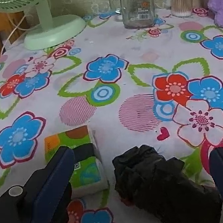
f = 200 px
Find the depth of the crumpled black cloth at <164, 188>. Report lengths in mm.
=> 148 millimeters, roughly.
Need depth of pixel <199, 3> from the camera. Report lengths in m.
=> Close to 0.476 meters.
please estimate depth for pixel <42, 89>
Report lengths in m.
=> About 0.331 meters.
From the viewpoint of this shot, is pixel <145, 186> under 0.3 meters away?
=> yep
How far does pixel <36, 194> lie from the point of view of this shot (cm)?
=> It's about 7.8 centimeters away.
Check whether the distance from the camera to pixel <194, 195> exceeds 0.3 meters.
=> nope
